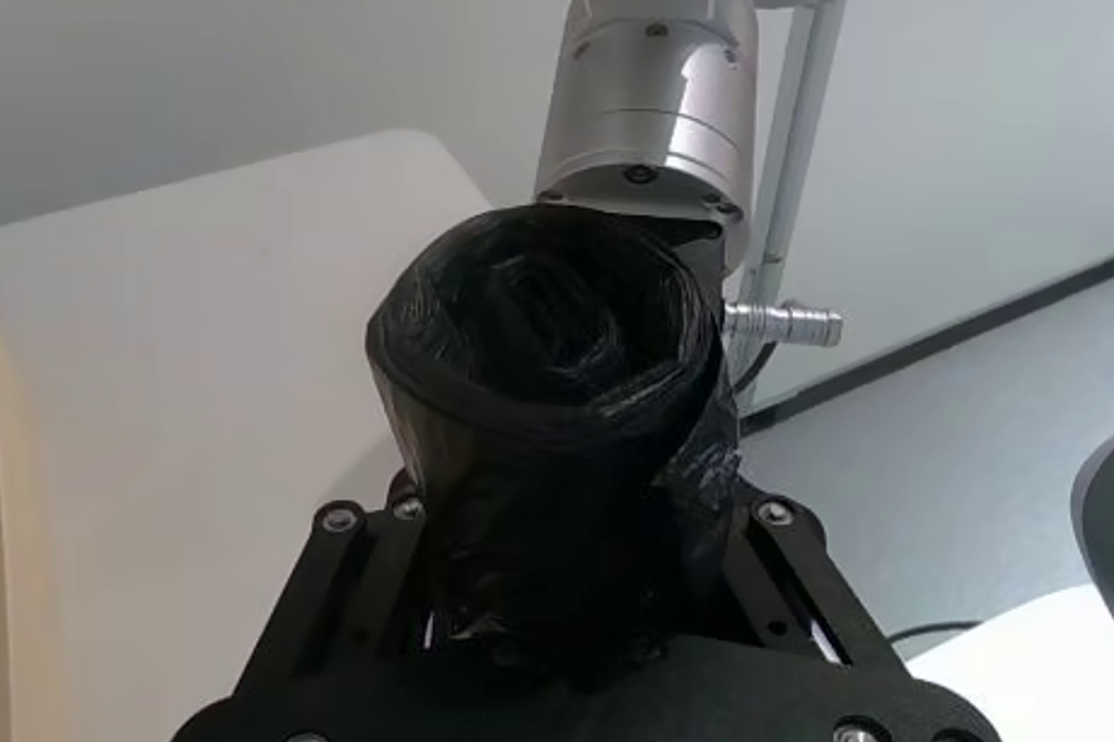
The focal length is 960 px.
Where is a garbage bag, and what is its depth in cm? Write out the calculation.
Position in the image: (549, 344)
Opposite edges: (515, 209), (619, 674)
Apparent span = √((619 − 515)² + (674 − 209)²) = 476 px
Physical span ≈ 6.1 cm
Depth = focal length × physical span / apparent span = 960 × 6.1 / 476 = 12.3 cm
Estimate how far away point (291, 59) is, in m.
0.798
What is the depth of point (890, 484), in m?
1.605
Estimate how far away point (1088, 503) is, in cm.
47.6
